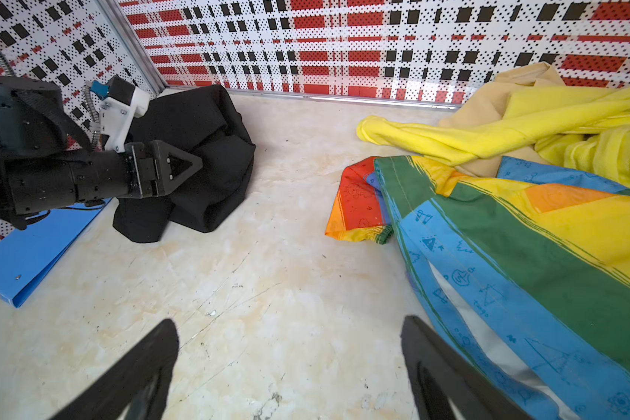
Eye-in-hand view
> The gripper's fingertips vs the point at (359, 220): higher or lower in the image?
lower
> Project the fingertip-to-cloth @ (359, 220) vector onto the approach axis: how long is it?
about 24.0cm
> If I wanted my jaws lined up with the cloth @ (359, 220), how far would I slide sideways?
9.9cm to the right
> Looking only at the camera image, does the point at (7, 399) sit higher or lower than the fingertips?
lower
